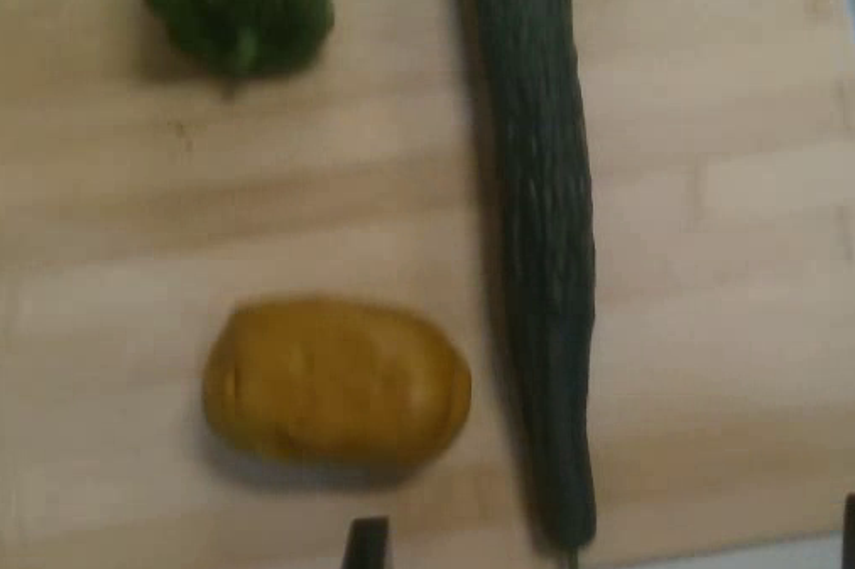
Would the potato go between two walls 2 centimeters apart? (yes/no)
No.
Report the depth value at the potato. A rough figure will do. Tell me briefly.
Maybe 34 centimeters.
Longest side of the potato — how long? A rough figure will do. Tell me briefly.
9 centimeters end to end.
